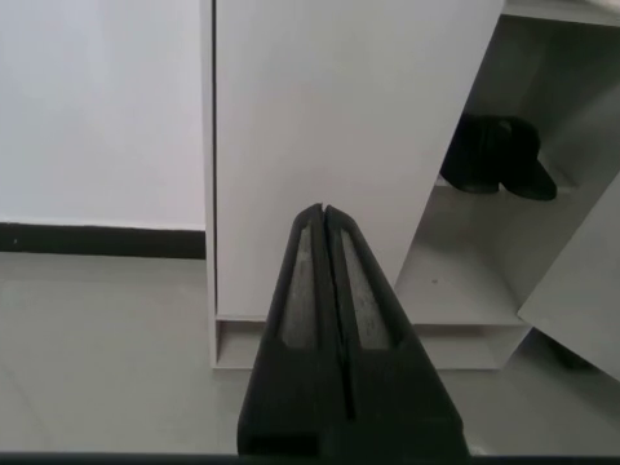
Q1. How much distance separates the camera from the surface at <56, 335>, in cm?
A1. 56.0cm or so.

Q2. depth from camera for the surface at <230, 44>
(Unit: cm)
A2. Approximately 28.1cm.

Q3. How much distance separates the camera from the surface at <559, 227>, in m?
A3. 0.505m, roughly.

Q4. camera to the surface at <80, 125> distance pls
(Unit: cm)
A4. Somewhere near 53.8cm.

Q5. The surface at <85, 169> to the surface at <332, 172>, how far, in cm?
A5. I'd say 40.1cm.

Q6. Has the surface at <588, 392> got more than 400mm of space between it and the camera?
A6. Yes

